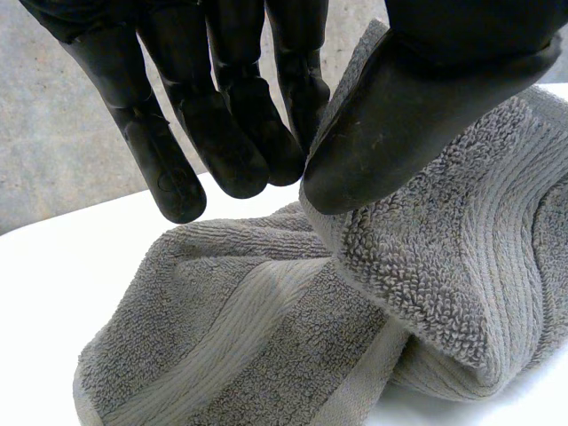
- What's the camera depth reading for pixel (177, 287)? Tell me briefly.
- Measured from the camera, pixel (177, 287) is 0.226 m away.
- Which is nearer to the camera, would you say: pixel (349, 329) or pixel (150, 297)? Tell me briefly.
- Looking at pixel (349, 329) and pixel (150, 297), the camera sits closer to pixel (349, 329).
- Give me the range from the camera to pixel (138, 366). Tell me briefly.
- The z-distance from the camera to pixel (138, 366) is 0.196 m.
